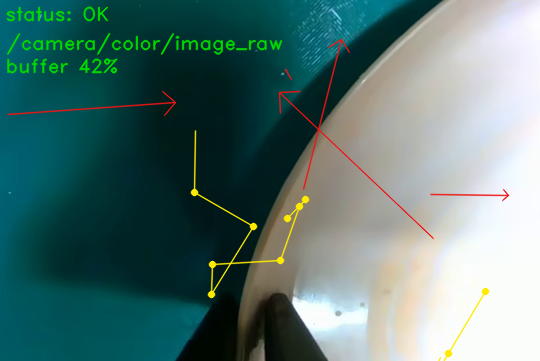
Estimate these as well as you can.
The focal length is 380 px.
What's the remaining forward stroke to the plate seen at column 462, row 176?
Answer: 0.3 in
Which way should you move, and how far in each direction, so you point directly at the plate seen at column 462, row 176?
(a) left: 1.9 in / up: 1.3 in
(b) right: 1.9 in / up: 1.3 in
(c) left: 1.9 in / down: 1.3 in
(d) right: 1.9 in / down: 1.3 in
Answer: (b)
